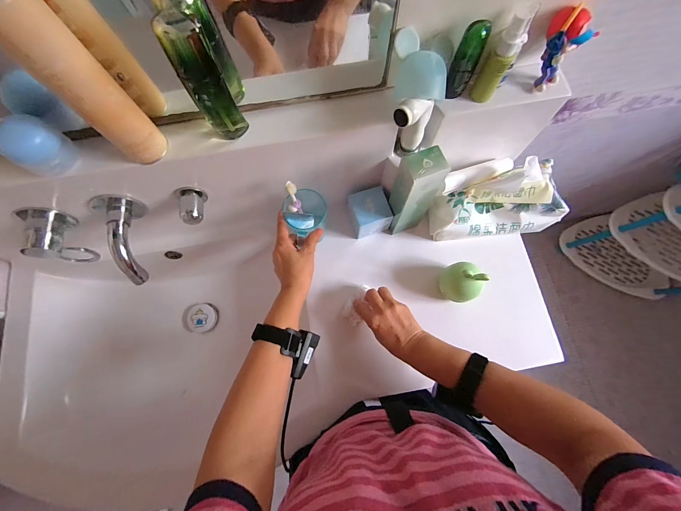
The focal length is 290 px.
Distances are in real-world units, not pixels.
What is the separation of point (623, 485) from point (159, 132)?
0.594m

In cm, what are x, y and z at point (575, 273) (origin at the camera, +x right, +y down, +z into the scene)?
(111.3, 8.6, 136.5)

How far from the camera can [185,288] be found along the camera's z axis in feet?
2.100

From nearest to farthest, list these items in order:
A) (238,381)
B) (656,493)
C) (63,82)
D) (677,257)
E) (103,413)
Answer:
(656,493), (63,82), (238,381), (103,413), (677,257)

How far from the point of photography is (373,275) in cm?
55.3

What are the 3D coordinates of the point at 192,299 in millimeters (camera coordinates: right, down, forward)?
(-332, 99, 647)

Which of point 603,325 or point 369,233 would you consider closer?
point 369,233

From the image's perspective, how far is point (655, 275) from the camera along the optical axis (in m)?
1.293

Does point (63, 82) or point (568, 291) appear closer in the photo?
point (63, 82)

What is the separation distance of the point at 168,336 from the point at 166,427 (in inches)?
7.02

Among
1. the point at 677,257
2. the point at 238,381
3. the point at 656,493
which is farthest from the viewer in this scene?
the point at 677,257

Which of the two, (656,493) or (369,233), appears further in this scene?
(369,233)

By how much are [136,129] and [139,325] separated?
0.434 metres

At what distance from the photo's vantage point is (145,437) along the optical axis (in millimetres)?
557

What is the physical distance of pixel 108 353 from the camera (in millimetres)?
562

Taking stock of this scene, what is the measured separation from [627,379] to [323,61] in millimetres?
1571

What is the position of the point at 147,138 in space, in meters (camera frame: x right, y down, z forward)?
(-0.230, -0.140, 0.344)

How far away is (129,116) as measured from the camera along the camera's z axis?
0.316m

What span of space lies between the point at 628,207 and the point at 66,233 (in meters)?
1.740

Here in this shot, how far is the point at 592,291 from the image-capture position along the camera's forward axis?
4.374ft

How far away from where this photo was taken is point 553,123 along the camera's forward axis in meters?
0.586

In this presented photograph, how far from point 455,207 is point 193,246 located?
54.4cm

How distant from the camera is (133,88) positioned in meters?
0.340
